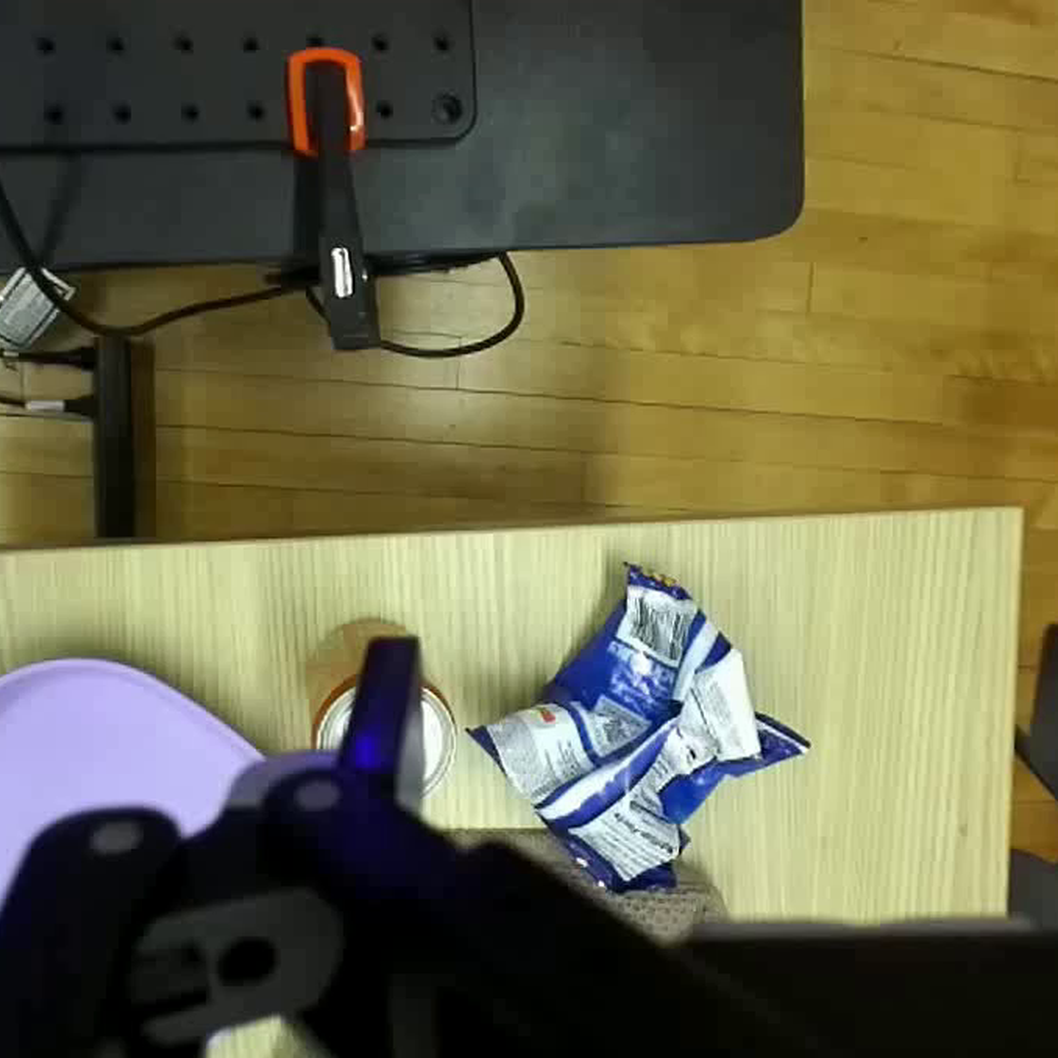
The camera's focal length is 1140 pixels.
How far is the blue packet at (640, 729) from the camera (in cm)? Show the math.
True size ≈ 12.1 cm
Opposite edges: (540, 823), (732, 644)
Size in pixels = sqrt((732 - 540)^2 + (823 - 644)^2) = 262 px
Depth = focal length * true size / size in pixels = 1140 * 12.1 / 262 = 52.6 cm
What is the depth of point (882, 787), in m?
0.606
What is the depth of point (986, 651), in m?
0.605
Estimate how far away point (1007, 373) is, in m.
1.394
